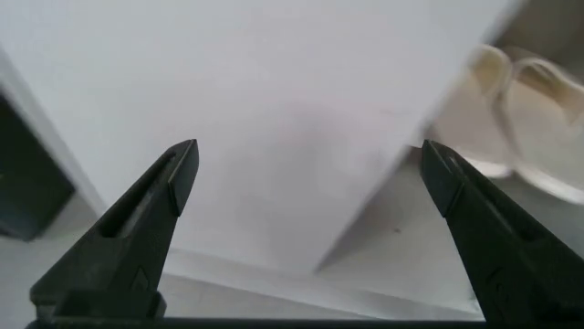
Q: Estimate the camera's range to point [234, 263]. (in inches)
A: Around 20.3 in.
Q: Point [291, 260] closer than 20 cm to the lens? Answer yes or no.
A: No
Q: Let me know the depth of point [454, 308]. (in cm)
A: Point [454, 308] sits about 53.3 cm away.
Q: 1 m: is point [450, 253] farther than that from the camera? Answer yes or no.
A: No
